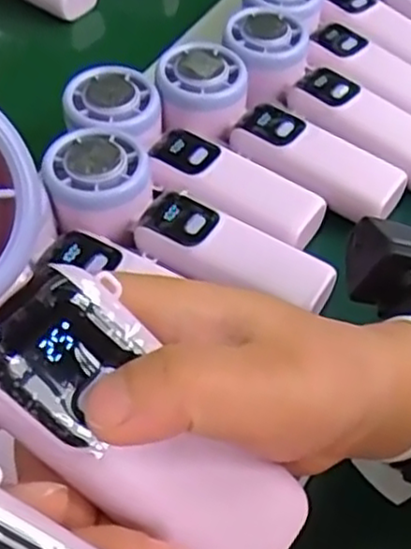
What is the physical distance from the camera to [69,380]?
0.18m

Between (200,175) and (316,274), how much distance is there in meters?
0.09

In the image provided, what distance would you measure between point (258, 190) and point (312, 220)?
3.6cm

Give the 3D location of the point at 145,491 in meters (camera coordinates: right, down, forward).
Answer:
(-0.015, 0.057, 0.184)

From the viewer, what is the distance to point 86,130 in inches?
15.76

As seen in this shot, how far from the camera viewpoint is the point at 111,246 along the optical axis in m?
0.37

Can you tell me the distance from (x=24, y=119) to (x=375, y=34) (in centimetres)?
38.1

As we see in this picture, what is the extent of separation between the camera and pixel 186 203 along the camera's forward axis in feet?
1.25

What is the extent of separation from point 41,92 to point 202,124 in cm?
31.2

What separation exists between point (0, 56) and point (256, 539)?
59.8 cm

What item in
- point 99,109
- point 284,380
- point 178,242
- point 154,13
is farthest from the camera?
point 154,13

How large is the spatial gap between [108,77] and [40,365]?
295mm

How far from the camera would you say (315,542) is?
347 mm

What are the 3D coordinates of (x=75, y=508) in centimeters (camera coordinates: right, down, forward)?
(-3.4, 6.2, 18.8)

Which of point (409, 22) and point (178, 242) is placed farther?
point (409, 22)

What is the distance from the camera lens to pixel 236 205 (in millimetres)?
386

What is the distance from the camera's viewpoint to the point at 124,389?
6.65 inches

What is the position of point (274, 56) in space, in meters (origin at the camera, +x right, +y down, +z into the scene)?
(0.045, -0.138, 0.445)

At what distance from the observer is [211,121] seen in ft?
1.40

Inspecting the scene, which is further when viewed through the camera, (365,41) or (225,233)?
(365,41)

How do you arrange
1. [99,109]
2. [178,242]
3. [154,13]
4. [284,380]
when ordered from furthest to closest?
[154,13] → [99,109] → [178,242] → [284,380]

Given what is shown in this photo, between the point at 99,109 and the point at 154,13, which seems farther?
the point at 154,13

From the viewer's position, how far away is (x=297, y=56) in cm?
44.4
